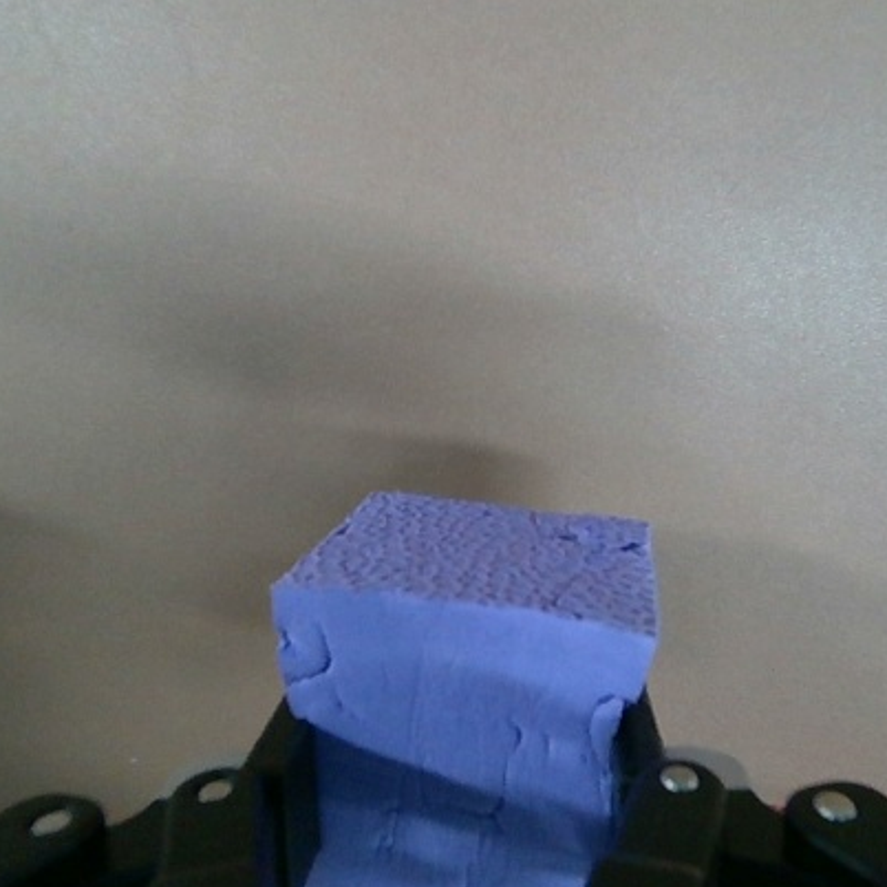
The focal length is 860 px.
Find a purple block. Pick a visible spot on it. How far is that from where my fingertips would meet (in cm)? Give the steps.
Where the fingertips would meet: pixel (469, 700), depth ≈ 16.4 cm
Purple block: pixel (468, 640), depth ≈ 12.9 cm
Ahead = object depth − fingertip depth = 12.9 − 16.4 = -3.5 cm
Right of the fingertips ≈ 0.2 cm
Down from the fingertips ≈ -2.2 cm
Straight-line distance = √(ahead² + right² + down²) = √((-3.5)² + 0.2² + (-2.2)²) = 4.1 cm
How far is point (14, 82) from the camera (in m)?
0.253
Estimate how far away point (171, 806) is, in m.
0.111
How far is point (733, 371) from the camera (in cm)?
24.7
